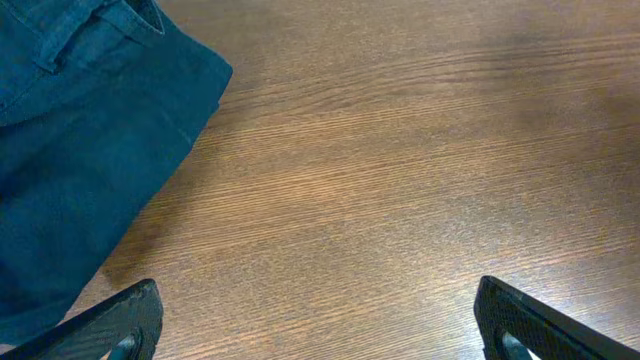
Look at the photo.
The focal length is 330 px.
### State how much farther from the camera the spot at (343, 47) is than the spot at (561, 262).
Approximately 5.8 cm.

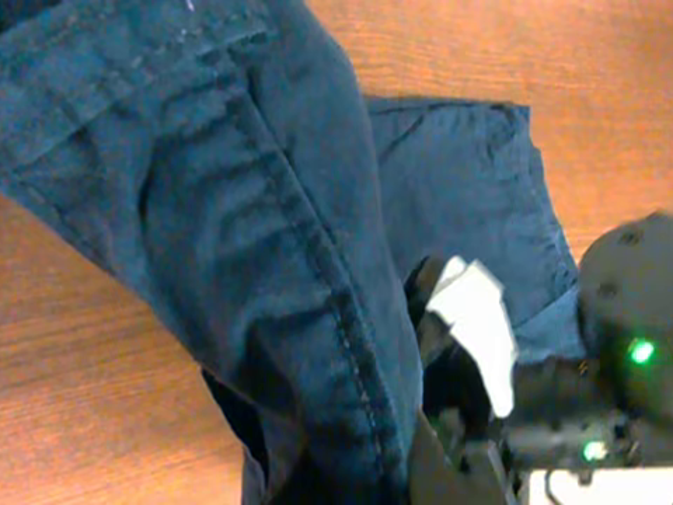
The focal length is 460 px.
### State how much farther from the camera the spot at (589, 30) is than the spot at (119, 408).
Approximately 22.0 cm.

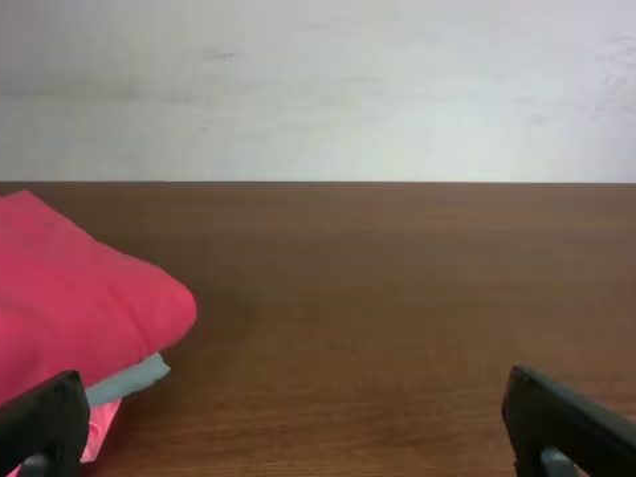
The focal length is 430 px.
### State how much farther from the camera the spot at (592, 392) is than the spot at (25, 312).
Approximately 12.3 cm.

